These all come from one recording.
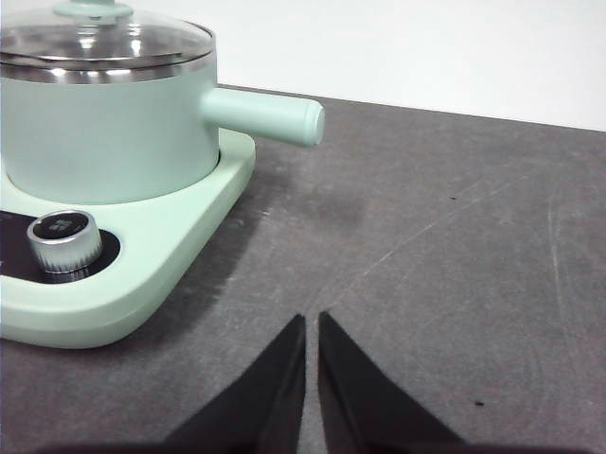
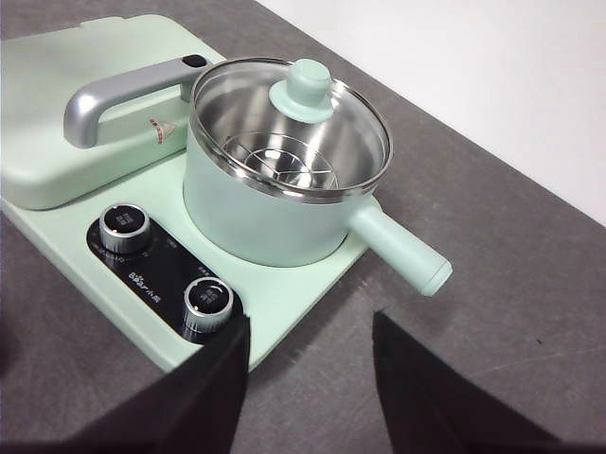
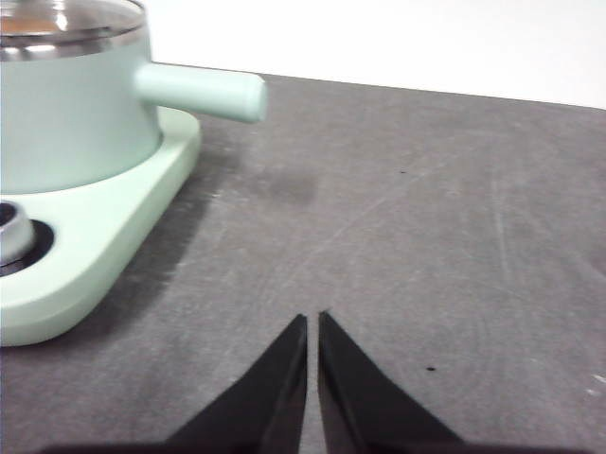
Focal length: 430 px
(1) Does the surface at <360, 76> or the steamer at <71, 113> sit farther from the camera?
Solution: surface at <360, 76>
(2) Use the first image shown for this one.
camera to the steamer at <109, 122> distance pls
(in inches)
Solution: 10.1
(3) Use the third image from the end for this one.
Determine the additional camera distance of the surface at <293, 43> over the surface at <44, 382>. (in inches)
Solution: 17.7
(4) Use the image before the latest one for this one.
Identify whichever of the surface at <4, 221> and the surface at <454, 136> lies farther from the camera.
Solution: surface at <454, 136>
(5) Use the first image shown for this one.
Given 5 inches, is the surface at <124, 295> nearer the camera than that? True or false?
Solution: False.
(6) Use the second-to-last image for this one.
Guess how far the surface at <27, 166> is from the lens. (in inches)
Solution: 11.8
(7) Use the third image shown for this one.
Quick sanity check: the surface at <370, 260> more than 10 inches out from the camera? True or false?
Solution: True.
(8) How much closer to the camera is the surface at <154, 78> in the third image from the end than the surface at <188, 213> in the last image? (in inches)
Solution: 4.0
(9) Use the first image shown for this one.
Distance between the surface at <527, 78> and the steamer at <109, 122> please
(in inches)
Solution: 24.0
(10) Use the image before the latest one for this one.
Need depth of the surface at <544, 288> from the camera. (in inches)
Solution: 19.9
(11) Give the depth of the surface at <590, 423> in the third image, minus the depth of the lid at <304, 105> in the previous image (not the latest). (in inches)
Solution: -3.0
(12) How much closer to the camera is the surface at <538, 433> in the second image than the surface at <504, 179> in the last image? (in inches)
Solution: 15.2
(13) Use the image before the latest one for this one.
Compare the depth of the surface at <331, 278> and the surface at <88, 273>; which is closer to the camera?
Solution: surface at <88, 273>
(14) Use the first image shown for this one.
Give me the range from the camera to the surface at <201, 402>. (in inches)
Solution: 9.1
